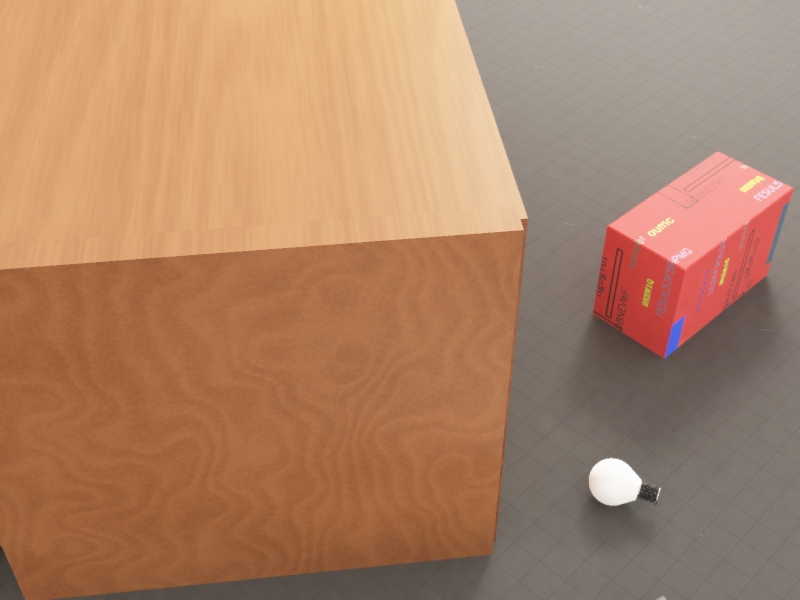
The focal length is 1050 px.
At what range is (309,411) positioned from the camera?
19.89 inches

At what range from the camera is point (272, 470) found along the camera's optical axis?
531mm

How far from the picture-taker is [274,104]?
1.705ft

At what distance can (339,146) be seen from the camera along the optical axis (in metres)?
0.492

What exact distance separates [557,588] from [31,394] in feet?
0.991

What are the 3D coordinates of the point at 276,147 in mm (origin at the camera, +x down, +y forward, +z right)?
(-71, 492, -58)

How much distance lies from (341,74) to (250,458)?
7.88 inches

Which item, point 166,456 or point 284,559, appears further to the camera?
point 284,559

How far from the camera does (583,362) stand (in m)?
0.718

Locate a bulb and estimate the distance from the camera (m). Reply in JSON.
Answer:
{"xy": [619, 484], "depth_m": 0.612}

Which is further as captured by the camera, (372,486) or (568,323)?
(568,323)

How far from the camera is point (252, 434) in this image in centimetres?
51.1

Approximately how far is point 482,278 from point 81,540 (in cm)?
26.0

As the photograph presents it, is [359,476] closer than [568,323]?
Yes

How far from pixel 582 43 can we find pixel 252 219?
26.70 inches

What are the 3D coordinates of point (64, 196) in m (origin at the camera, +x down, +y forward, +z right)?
(-0.046, 0.464, -0.148)

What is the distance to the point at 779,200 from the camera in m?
0.723

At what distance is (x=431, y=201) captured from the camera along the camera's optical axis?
46.1 cm
